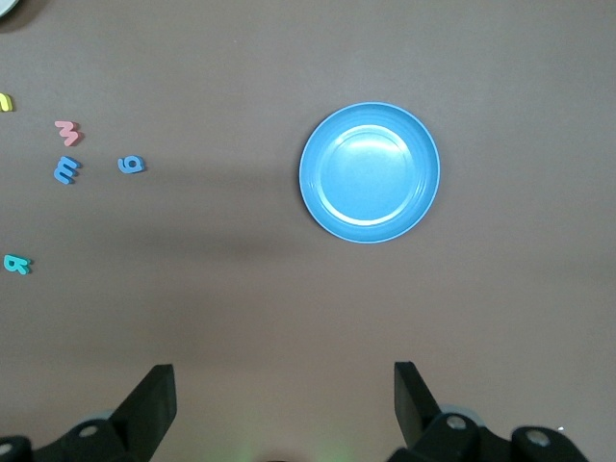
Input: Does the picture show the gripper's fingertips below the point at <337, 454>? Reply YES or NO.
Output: NO
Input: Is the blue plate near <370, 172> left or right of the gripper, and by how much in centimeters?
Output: 10.1 centimetres right
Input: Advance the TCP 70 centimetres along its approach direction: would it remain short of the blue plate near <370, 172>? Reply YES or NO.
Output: NO
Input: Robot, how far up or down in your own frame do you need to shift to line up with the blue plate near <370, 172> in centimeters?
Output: 10.2 centimetres up
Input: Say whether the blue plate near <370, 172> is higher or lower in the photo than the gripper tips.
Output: higher
